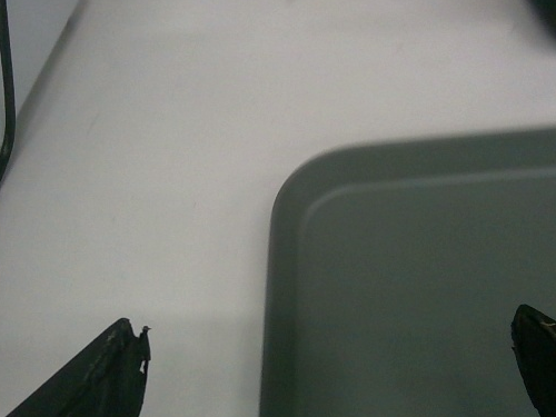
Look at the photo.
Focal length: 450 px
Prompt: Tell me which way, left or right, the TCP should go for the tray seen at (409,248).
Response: right

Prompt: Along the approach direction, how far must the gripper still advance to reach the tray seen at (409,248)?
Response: 69mm

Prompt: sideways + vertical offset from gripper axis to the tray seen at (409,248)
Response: right 42mm / down 25mm

